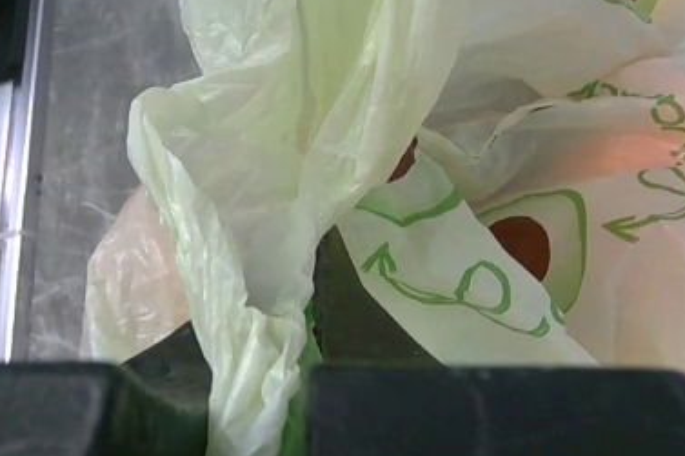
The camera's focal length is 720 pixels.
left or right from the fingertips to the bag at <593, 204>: right
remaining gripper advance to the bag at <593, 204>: 30mm
